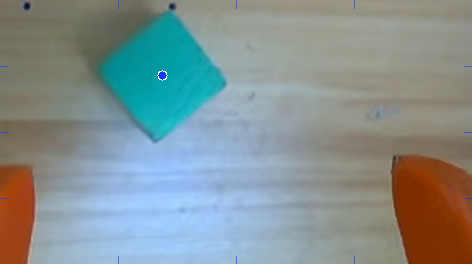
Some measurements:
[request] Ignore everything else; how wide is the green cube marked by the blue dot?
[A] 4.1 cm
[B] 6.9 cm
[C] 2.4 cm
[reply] A
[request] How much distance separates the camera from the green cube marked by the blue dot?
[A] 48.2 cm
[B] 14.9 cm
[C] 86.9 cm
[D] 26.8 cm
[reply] D
